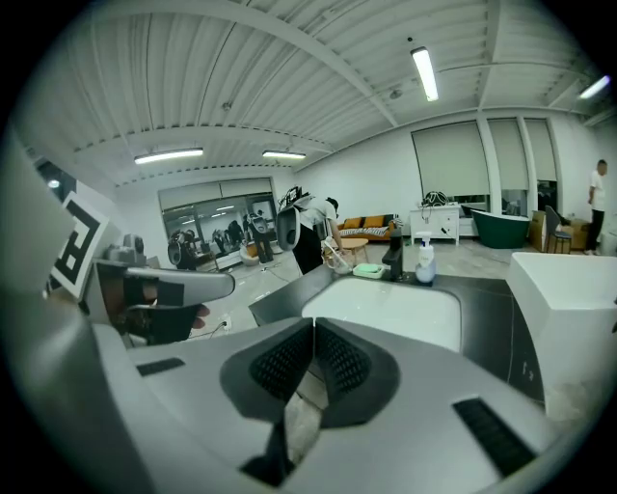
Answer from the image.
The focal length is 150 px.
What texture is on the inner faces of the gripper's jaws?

A grid of small raised bumps or holes

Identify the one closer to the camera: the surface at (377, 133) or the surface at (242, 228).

the surface at (377, 133)

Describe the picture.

A fisheye view from a gripper shows a sink in a dark countertop with a soap bottle beside it, in a large white room with people, a sofa and a dark green bathtub in the background.

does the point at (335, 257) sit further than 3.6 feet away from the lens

no

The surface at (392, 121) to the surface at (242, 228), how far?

approx. 16.1 feet

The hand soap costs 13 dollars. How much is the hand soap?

13 dollars

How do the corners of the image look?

Dark, from fisheye vignetting

